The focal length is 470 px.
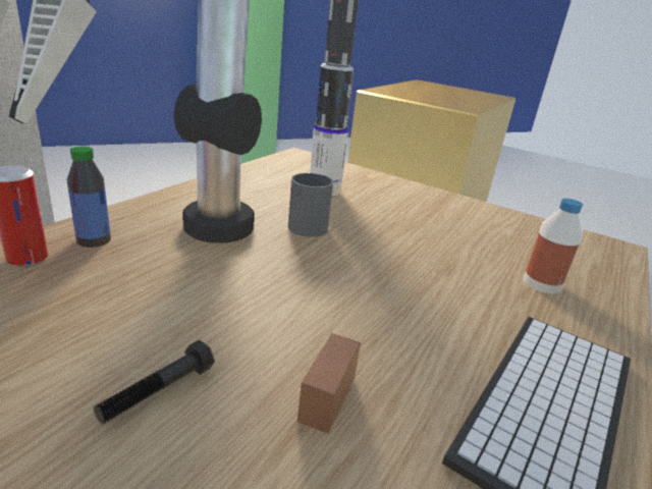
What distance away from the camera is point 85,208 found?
2.288ft

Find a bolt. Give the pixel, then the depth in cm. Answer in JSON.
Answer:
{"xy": [157, 381], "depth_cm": 46.8}

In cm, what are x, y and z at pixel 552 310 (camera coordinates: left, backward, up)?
(-34.1, -70.6, -9.9)

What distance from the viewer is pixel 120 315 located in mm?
588

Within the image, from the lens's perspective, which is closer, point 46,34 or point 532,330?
point 46,34

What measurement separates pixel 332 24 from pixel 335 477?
0.768 m

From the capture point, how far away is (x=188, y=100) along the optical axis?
71.2 cm

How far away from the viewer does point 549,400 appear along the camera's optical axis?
20.10 inches

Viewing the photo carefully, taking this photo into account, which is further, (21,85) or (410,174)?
(410,174)

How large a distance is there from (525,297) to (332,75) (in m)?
0.536

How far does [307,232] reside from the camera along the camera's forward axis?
2.740ft

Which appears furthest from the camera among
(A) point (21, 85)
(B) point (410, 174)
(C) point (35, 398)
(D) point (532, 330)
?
(B) point (410, 174)

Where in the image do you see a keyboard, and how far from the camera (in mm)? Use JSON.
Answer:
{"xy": [544, 415], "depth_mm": 489}

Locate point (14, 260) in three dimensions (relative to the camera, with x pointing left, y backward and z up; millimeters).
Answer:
(431, -649, -22)

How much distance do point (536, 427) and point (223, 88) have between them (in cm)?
59.6

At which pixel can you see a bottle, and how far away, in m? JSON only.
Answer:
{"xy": [555, 249], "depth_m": 0.716}

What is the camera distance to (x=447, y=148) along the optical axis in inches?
62.51

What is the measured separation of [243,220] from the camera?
0.791 m

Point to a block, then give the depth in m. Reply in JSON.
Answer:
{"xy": [328, 383], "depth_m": 0.446}

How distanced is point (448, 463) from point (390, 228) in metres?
0.528

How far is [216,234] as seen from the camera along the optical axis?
771 mm
